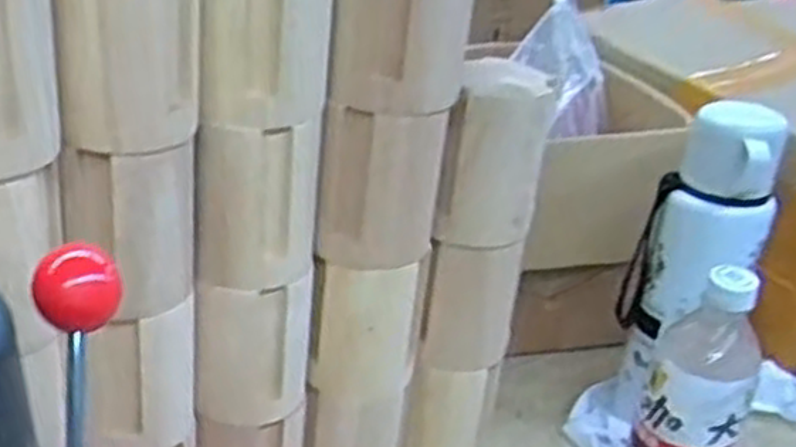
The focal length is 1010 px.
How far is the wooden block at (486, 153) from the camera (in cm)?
63.2
